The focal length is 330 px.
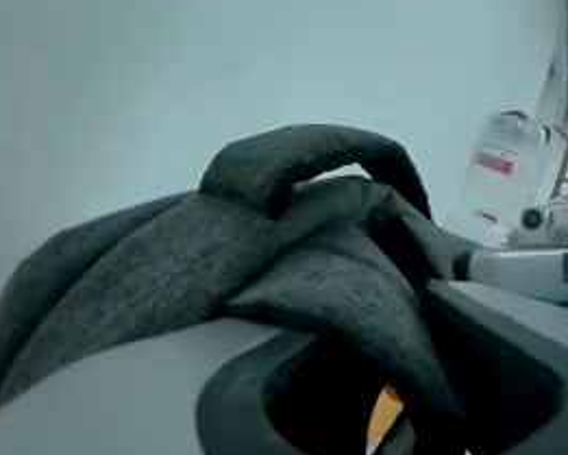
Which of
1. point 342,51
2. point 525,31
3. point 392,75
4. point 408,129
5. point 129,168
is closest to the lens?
point 129,168

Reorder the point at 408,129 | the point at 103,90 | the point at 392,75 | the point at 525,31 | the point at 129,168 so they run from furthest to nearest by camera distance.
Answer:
1. the point at 525,31
2. the point at 408,129
3. the point at 392,75
4. the point at 129,168
5. the point at 103,90

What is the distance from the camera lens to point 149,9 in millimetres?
337

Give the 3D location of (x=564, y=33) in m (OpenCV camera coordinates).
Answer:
(2.595, -1.725, 1.958)

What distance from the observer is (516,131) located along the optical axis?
1.11 meters

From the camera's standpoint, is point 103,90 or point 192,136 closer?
point 103,90

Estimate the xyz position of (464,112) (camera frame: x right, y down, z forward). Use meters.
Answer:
(0.639, -0.396, 1.009)

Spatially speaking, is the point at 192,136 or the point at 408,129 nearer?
the point at 192,136

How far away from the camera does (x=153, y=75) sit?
0.38 metres

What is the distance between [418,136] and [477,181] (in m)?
0.58

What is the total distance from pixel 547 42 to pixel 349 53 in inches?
85.50

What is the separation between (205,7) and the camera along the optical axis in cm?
37.0

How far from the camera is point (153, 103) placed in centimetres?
40.3

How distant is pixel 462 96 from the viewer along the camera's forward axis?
940 mm

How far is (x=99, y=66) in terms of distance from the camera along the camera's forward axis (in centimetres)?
34.3

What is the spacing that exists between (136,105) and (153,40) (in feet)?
0.26

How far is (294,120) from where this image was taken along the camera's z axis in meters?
0.55

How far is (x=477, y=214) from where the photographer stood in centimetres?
124.6

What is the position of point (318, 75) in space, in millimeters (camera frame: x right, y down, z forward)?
(50, -260, 533)

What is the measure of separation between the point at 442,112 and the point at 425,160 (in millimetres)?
166

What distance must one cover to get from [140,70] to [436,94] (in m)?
0.79

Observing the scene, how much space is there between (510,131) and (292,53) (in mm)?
1155
